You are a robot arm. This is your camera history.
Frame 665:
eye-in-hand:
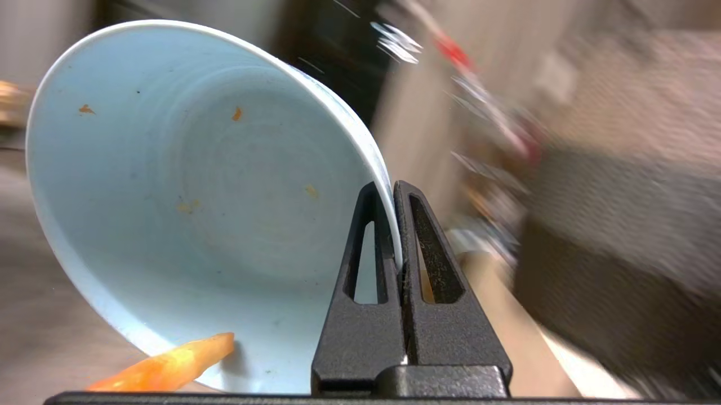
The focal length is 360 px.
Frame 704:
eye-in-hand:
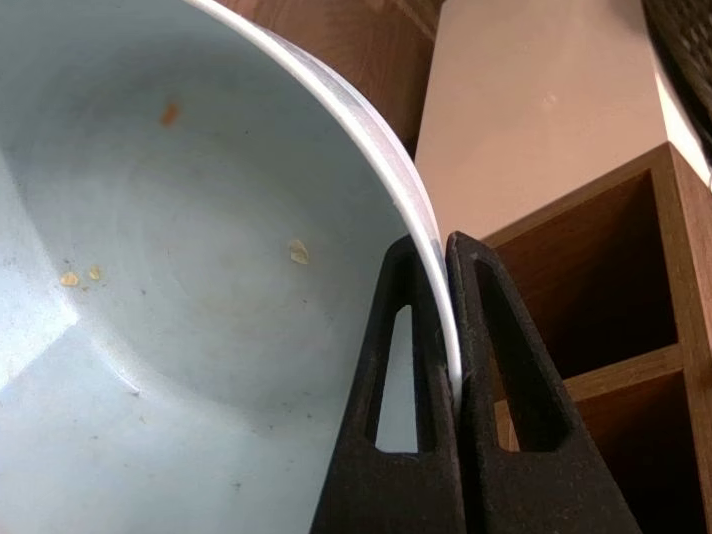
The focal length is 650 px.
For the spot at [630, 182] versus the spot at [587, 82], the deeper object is the spot at [587, 82].
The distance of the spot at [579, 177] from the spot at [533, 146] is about nine centimetres.
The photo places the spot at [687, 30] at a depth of fifty-two centimetres.
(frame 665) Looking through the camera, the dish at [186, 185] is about eighteen centimetres away.
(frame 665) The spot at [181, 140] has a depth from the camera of seventeen centimetres.
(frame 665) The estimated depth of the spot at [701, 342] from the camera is forty-four centimetres.
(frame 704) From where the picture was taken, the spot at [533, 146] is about sixty-three centimetres away.
